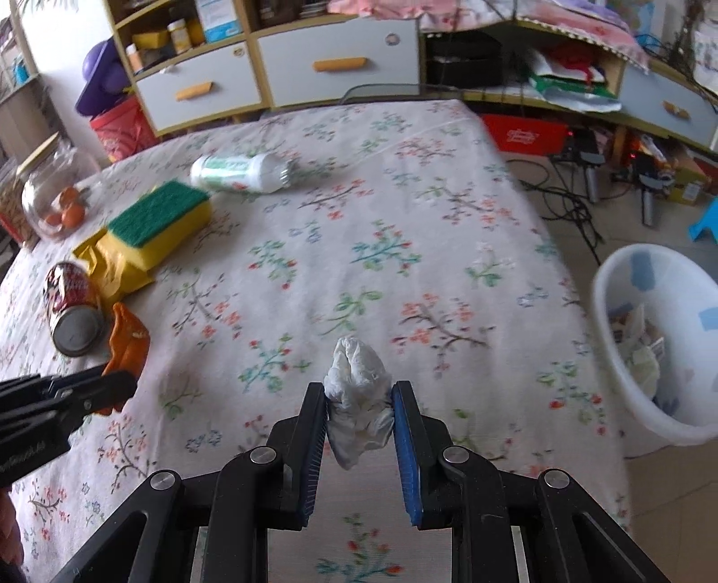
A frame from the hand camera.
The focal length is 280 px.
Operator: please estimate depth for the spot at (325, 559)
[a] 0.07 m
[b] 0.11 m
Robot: b
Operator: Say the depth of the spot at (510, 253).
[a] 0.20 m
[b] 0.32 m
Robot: a
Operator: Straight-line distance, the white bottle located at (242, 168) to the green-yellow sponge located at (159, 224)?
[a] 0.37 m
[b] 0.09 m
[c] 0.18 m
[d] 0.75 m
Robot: b
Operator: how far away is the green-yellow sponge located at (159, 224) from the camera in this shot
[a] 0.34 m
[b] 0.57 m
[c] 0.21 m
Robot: c
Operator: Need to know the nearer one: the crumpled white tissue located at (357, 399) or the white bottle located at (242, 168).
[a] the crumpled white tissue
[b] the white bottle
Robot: a
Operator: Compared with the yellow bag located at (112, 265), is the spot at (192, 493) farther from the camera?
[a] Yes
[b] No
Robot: b
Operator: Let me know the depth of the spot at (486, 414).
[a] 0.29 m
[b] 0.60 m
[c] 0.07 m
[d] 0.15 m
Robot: d
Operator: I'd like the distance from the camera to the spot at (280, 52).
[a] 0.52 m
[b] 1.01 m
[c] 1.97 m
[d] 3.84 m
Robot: a
